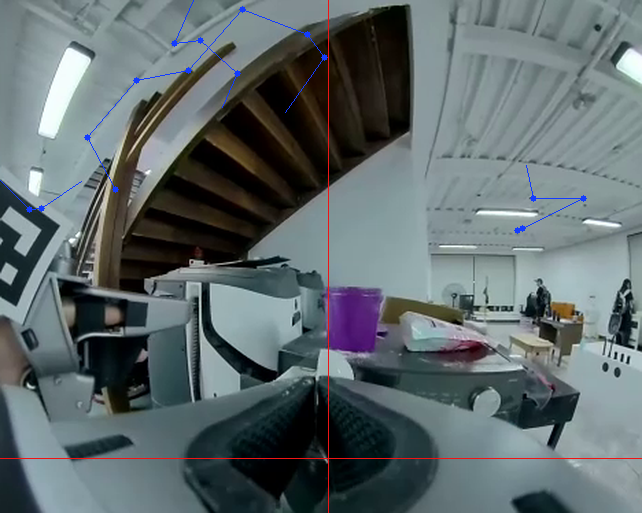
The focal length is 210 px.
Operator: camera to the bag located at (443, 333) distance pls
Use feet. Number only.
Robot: 1.6
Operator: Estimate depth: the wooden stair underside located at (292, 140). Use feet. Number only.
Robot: 4.7
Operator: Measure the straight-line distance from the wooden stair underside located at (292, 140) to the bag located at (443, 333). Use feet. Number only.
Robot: 5.0
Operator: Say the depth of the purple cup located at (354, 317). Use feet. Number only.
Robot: 1.7
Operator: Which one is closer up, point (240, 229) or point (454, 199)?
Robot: point (240, 229)
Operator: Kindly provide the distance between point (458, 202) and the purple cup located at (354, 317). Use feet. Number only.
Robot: 12.7
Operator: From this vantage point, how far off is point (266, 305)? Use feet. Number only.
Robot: 2.4
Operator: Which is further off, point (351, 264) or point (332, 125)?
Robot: point (351, 264)
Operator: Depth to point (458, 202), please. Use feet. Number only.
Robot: 10.9
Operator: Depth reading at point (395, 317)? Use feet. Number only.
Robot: 4.3
